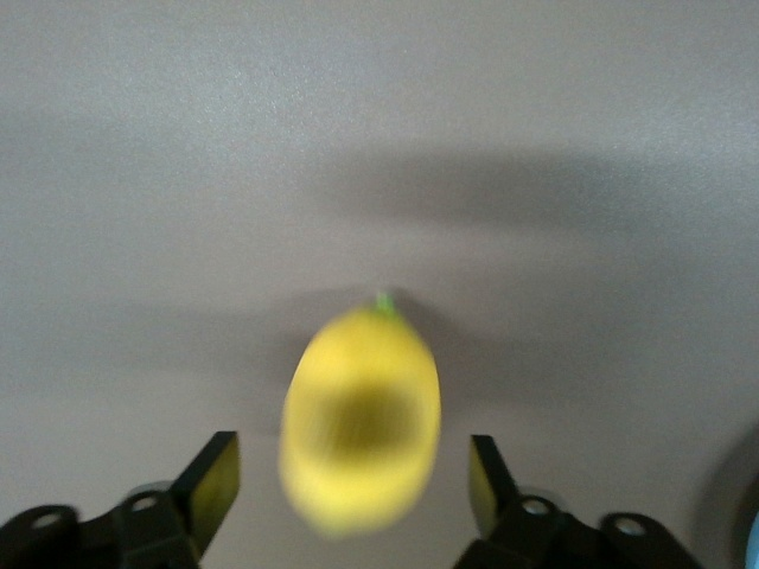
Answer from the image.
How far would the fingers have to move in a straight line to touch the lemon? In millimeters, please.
25 millimeters
